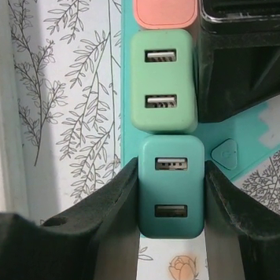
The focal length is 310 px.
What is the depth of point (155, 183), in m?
0.118
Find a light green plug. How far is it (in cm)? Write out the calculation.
Position in the image: (163, 81)
Edge pixels: (161, 29), (164, 131)
Apparent size = √((164 − 161)² + (131 − 29)²) = 102 px
True size ≈ 4.0 cm
Depth = focal length × true size ÷ apparent size = 310 × 4.0 ÷ 102 = 12.2 cm
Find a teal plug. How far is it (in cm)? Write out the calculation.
Position in the image: (171, 187)
Edge pixels: (171, 135), (171, 237)
Apparent size = 237 − 135 = 102 px
True size ≈ 3.9 cm
Depth = focal length × true size ÷ apparent size = 310 × 3.9 ÷ 102 = 11.9 cm
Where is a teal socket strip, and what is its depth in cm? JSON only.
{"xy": [277, 116], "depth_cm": 21.1}
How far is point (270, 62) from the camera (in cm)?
10.8
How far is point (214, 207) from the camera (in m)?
0.105
